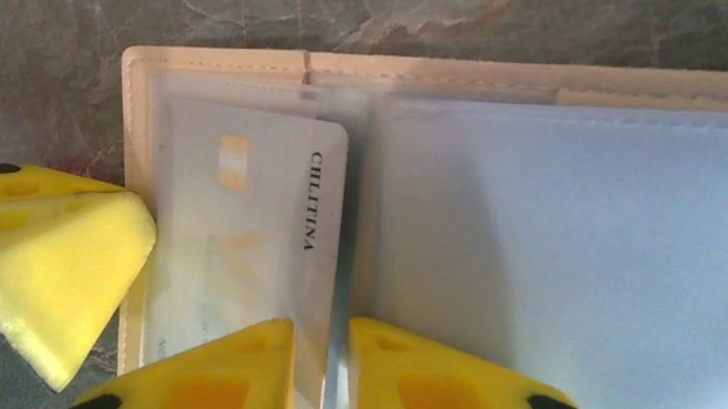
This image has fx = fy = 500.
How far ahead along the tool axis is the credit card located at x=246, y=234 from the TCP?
roughly 0.015m
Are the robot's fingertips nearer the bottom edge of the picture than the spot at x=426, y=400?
no
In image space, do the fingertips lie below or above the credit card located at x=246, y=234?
below
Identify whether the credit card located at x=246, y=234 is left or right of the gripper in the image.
left
